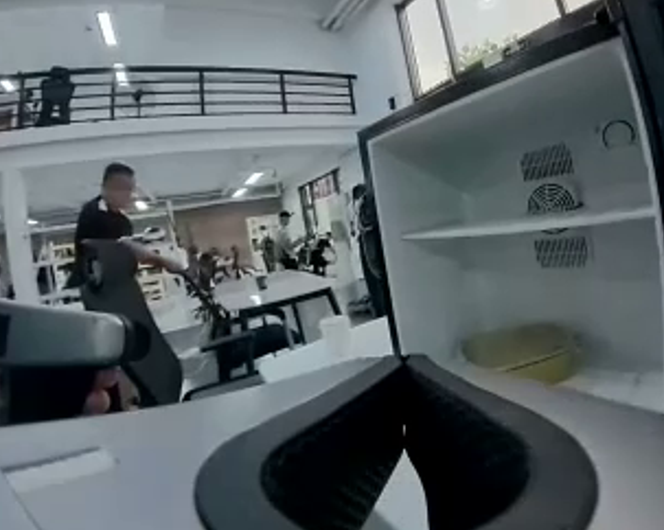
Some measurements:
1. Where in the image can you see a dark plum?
not found
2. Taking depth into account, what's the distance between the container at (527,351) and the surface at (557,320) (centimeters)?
approximately 10.7 centimetres
